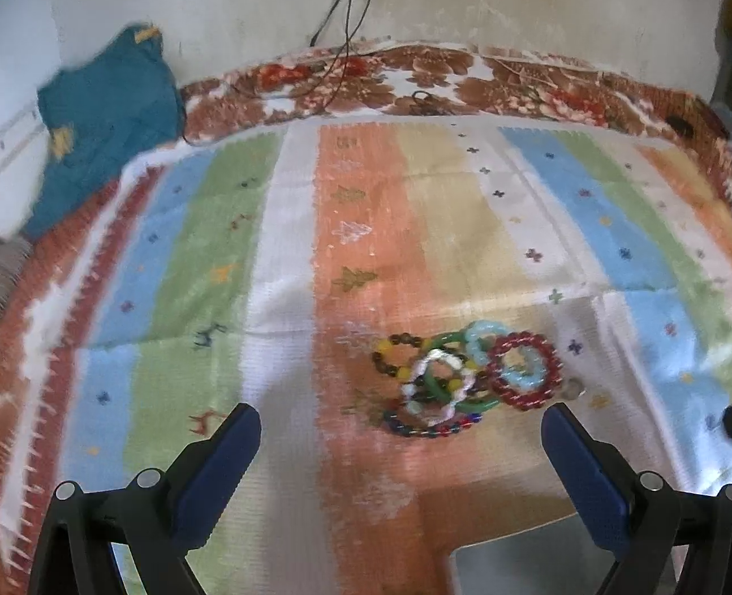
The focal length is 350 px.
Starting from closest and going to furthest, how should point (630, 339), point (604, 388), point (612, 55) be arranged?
1. point (604, 388)
2. point (630, 339)
3. point (612, 55)

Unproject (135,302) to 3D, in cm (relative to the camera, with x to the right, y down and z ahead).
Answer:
(-27.0, 0.3, 34.1)

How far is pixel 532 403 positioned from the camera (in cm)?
24.7

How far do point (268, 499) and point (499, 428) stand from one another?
0.182 meters

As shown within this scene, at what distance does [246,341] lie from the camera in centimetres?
29.9

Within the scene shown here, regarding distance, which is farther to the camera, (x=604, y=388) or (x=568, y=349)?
(x=568, y=349)

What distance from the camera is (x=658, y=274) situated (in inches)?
12.59

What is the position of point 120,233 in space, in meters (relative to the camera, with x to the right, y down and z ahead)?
(-0.379, -0.100, 0.431)

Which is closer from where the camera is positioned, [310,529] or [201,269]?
[310,529]

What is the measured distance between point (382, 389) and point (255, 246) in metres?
0.216

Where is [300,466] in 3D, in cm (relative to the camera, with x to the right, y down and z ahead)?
(-5.0, 12.1, 22.8)

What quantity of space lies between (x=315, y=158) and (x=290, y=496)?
0.435 metres

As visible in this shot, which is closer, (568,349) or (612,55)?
(568,349)

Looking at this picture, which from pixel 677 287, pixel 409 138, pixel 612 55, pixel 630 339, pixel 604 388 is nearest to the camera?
pixel 604 388

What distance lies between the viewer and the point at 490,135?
1.730ft

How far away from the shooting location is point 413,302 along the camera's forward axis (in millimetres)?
319

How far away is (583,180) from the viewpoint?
44.4cm

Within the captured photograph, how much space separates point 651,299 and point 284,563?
1.442ft

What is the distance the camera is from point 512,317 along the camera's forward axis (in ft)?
0.981

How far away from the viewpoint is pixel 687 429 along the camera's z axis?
7.96 inches

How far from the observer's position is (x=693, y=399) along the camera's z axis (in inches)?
8.63

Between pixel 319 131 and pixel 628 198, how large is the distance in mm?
519

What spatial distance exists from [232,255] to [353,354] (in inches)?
7.32
